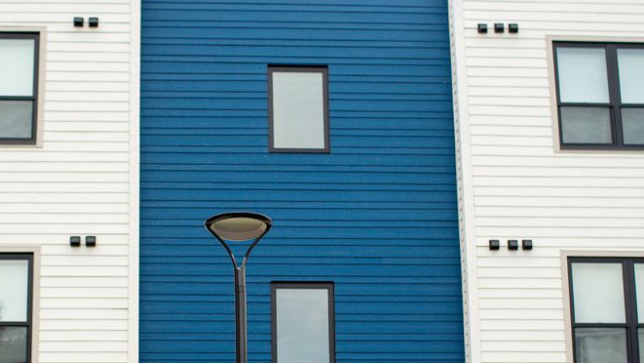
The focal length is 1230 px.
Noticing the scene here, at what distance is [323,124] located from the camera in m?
13.7

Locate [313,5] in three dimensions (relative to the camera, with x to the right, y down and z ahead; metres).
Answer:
(-0.10, -1.99, 14.06)

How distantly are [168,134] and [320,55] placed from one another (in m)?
1.95

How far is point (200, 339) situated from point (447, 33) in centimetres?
451

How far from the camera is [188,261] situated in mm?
12979

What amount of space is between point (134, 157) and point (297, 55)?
221 centimetres

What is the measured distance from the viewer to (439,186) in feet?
44.6

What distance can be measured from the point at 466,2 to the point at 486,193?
7.39 feet

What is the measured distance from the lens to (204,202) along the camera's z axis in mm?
13198

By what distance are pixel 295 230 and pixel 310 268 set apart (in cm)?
44

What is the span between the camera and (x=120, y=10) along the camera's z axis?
1353 cm

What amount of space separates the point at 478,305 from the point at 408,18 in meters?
3.43

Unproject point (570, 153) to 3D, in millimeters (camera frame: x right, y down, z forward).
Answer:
(2715, -299, 13653)

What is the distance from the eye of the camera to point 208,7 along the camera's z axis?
1387cm

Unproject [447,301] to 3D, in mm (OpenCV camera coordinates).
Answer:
(1348, 1282, 13232)

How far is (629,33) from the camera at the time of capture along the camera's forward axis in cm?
1417

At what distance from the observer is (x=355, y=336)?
1293 cm

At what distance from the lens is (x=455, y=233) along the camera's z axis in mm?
13462
